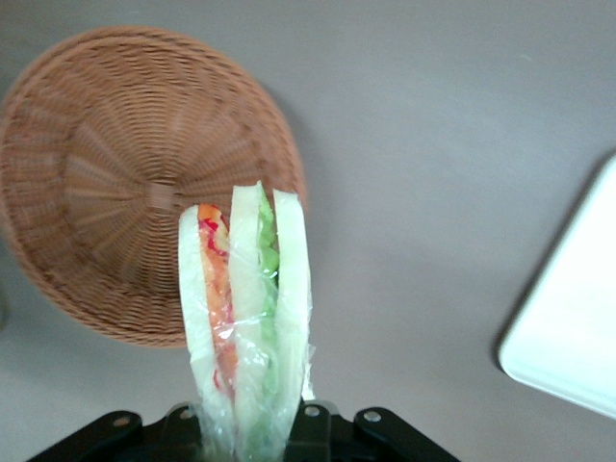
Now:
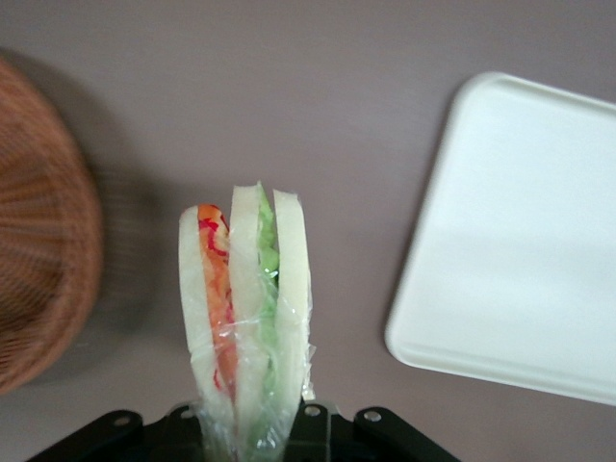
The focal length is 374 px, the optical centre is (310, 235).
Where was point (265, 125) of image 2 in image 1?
[436, 161]
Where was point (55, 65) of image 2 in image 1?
[279, 90]
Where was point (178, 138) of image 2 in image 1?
[363, 161]
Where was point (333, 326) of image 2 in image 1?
[454, 335]
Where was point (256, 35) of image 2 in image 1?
[445, 86]
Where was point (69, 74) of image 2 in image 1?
[288, 98]
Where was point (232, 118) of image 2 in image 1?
[410, 152]
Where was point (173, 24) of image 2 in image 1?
[380, 69]
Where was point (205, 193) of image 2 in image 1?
[374, 209]
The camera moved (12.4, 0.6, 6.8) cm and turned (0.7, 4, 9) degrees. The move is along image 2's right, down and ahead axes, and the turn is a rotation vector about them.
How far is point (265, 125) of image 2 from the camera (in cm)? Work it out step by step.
In image 1: (436, 161)
Lens distortion: small
With the camera's turn undone = (436, 161) rotated by (-0.7, -4, -9) degrees = (395, 151)
Parallax in x = 395 − 265 = 130 px
Pixels from centre = 395 − 310 = 85 px
Depth = (focal length × move right − pixels from centre × move ahead) / parallax = (374 × 12.4 − 85 × 6.8) / 130 = (4637.6 − 578) / 130 = 4059.6 / 130 = 31.2 cm
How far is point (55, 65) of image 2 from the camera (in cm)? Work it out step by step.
In image 1: (279, 90)
Lens distortion: small
With the camera's turn undone = (279, 90) rotated by (-0.7, -4, -9) degrees = (231, 102)
Parallax in x = 231 − 55 = 176 px
Pixels from centre = 231 − 310 = -79 px
Depth = (focal length × move right − pixels from centre × move ahead) / parallax = (374 × 12.4 − (-79) × 6.8) / 176 = (4637.6 − (-537.2)) / 176 = 5174.8 / 176 = 29.4 cm
